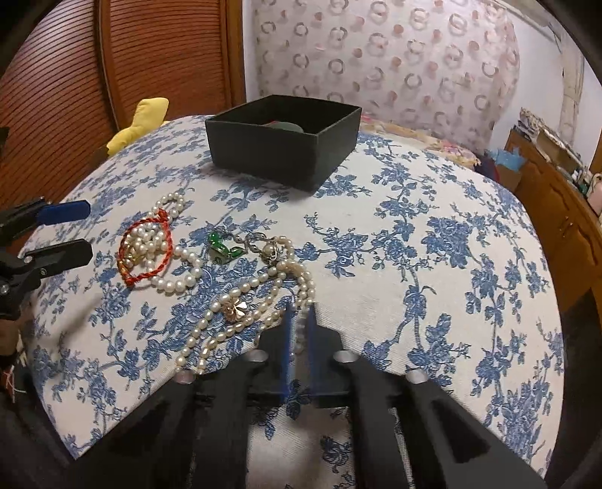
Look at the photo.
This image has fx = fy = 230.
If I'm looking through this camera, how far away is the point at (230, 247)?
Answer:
16.3 centimetres
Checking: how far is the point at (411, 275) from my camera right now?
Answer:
14.9 centimetres
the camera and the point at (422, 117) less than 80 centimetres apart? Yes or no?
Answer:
No
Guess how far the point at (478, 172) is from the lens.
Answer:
84.0 centimetres
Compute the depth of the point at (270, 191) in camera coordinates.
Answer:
20.6 centimetres
